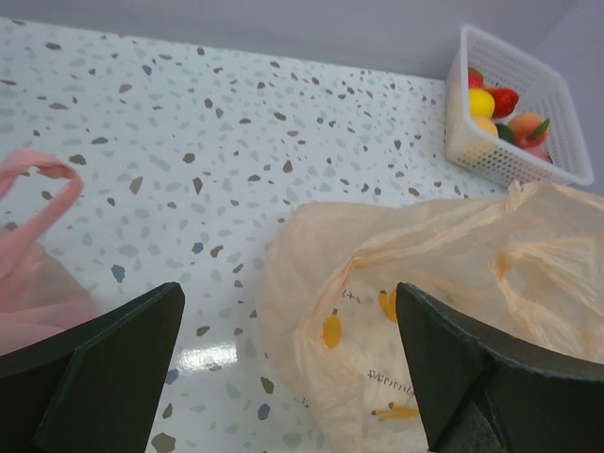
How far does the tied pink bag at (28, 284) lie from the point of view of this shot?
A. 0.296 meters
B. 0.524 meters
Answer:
A
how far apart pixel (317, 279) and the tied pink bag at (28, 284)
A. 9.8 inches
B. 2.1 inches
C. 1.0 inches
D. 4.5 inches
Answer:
A
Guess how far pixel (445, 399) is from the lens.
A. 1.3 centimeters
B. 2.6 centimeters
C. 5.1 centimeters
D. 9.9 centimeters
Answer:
D
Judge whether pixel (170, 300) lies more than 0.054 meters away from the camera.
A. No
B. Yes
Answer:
B
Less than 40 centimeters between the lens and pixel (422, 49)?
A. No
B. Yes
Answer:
A
